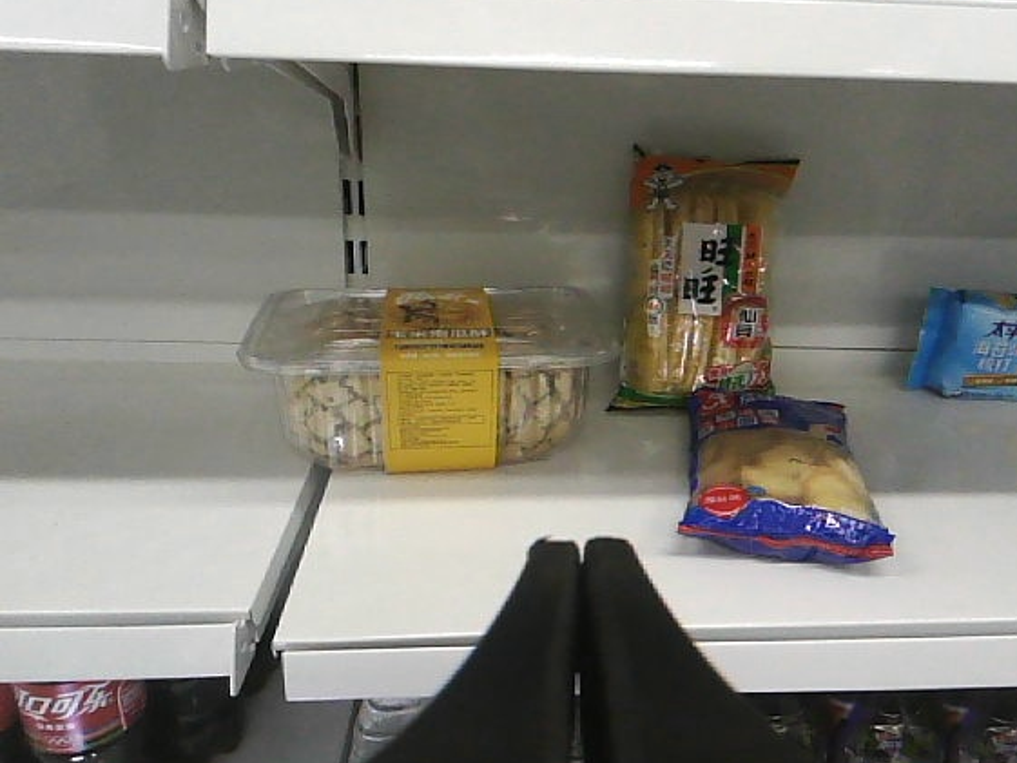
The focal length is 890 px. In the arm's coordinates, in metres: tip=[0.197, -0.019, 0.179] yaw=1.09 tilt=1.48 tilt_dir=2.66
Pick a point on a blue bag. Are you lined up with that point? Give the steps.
Blue bag: at (787, 473)
Going straight down, the gripper lands: below the image
Error right in the image ~ 0.139 m
Error up in the image ~ 0.368 m
Image right, in the arm's axes = (cos(yaw), sin(yaw)) = (cos(1.09), sin(1.09)) = (0.462, 0.887)
Image up, in the arm's axes = (-sin(yaw), cos(yaw)) = (-0.887, 0.462)
Move = error right * image right + error up * image up = 0.139 * (0.462, 0.887) + 0.368 * (-0.887, 0.462) = (-0.262, 0.293) m
Target = tip + move = (0.197, -0.019) + (-0.262, 0.293) = (-0.065, 0.274) m
Distance to move = sqrt((-0.262)**2 + 0.293**2) = 0.393 m
Lined up (within 0.02 m)? 0.393 >= 0.02, so no
